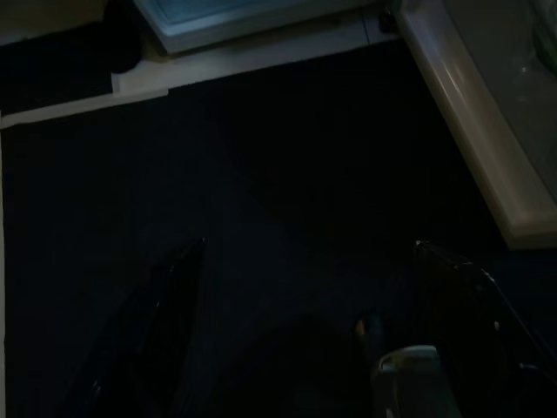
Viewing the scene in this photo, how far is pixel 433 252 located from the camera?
0.086 meters

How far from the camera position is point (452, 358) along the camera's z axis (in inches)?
3.26

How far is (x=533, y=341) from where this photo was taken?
0.205 feet

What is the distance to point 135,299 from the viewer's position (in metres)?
0.072

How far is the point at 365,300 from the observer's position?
18.2 cm

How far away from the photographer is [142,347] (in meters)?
0.076

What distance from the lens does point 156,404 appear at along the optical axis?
7.0 centimetres

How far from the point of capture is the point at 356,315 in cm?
18.4

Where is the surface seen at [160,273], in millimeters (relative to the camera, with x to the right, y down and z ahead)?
(-25, 14, 74)

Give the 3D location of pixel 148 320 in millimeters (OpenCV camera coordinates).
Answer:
(-27, 23, 72)

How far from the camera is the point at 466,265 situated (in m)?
0.079
